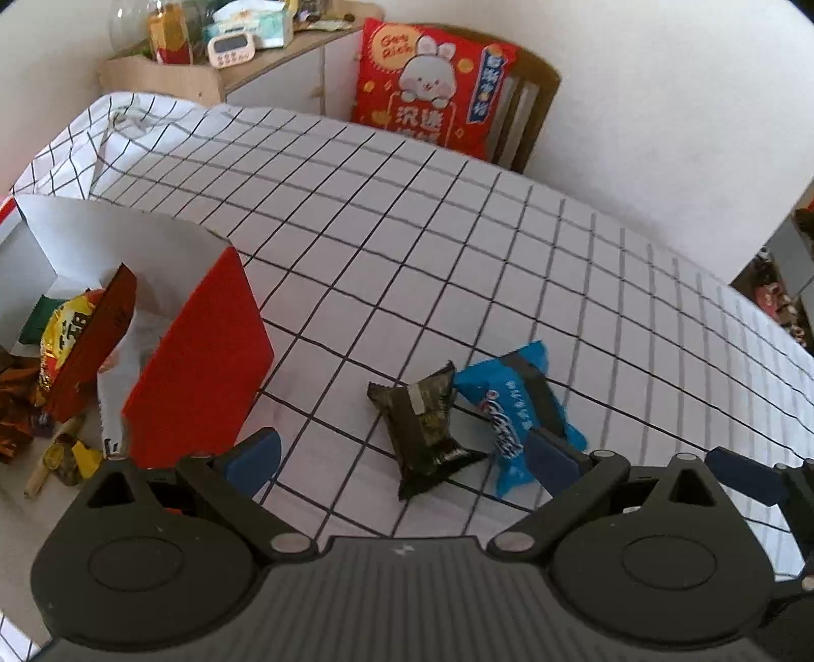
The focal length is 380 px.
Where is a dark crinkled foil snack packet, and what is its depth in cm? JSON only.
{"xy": [421, 426], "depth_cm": 20.3}
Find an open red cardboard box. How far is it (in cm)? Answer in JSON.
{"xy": [199, 367], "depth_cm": 15.8}
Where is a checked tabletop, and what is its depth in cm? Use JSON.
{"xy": [458, 255], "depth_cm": 31.2}
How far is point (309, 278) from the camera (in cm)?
28.6
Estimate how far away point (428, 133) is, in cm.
80.1
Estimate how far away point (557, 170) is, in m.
0.923
